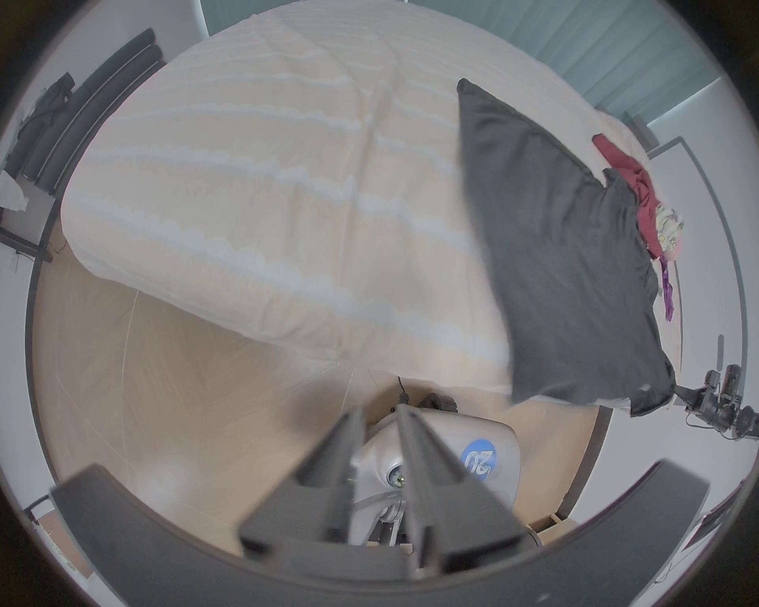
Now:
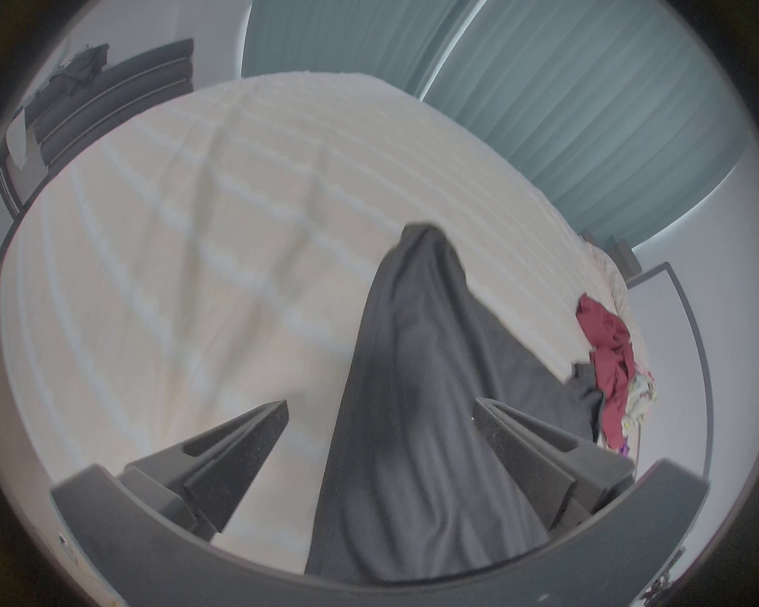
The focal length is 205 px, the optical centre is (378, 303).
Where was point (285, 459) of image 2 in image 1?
[439, 123]
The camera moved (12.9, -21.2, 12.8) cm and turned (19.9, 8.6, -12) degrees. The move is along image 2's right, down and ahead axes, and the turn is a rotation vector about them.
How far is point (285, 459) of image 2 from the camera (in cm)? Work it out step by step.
Match in image 1: (439, 123)
Lens distortion: too large to triangulate
Depth ≈ 10.8 cm
